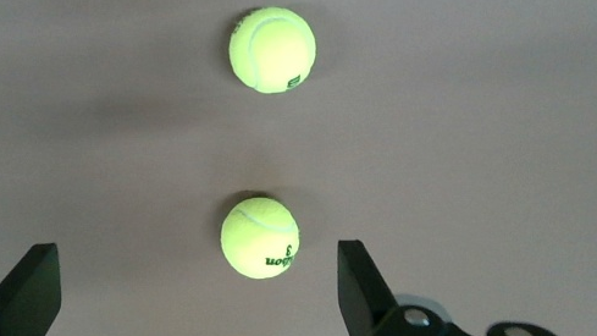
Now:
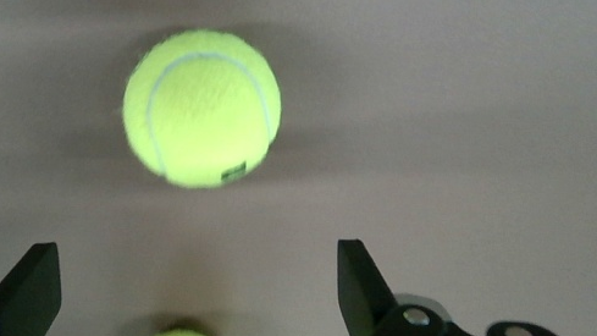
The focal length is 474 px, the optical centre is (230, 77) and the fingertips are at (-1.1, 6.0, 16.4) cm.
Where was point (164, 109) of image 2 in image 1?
[257, 48]
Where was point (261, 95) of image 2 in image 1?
[306, 39]
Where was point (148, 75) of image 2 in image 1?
[247, 30]
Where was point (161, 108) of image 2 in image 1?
[256, 48]
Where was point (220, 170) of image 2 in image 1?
[286, 80]
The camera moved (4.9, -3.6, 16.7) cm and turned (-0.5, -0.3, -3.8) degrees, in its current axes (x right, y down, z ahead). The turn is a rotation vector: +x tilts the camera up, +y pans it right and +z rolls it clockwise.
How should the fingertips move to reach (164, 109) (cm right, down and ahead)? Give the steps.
Match in image 1: (257, 48)
Lens distortion: small
Corrected for the turn = (257, 48) rotated by (0.5, 0.3, 3.8) degrees = (262, 46)
Shift in x = 262 − 164 = 98 px
Pixels from centre = 262 − 230 = 32 px
Depth = (focal length × move right − pixels from centre × move ahead) ÷ shift = (474 × 4.9 − 32 × 16.7) ÷ 98 = (2322.6 − 534.4) ÷ 98 = 1788.2 ÷ 98 = 18.2 cm
Right of the camera = (x − centre x) × depth ÷ focal length = (164 − 230) × 18.2 ÷ 474 = -2.5 cm
Down from the camera = (y − centre y) × depth ÷ focal length = (109 − 77) × 18.2 ÷ 474 = 1.2 cm
Offset = (right, down, depth) − fingertips = (-2.5, 1.2, 18.2) − (-1.1, 6.0, 16.4) = (-1.4, -4.8, 1.8) cm
If I closed now, would that point be between the fingertips? no
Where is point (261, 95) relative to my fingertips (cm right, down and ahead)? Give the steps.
Match in image 1: (306, 39)
Lens distortion: small
Corrected for the turn = (306, 39) rotated by (0.5, 0.3, 3.8) degrees = (311, 40)
Shift in y = 40 − 95 = -55 px
Pixels from centre = 40 − 77 = -37 px
Depth = (focal length × move down − pixels from centre × move ahead) ÷ shift = (474 × (-3.6) − (-37) × 16.7) ÷ (-55) = (-1706.4 − (-617.9)) ÷ (-55) = -1088.5 ÷ (-55) = 19.8 cm
Right of the camera = (x − centre x) × depth ÷ focal length = (261 − 230) × 19.8 ÷ 474 = 1.3 cm
Down from the camera = (y − centre y) × depth ÷ focal length = (95 − 77) × 19.8 ÷ 474 = 0.8 cm
Offset = (right, down, depth) − fingertips = (1.3, 0.8, 19.8) − (-1.1, 6.0, 16.4) = (2.4, -5.2, 3.4) cm
If I closed now, would that point be between the fingertips? no
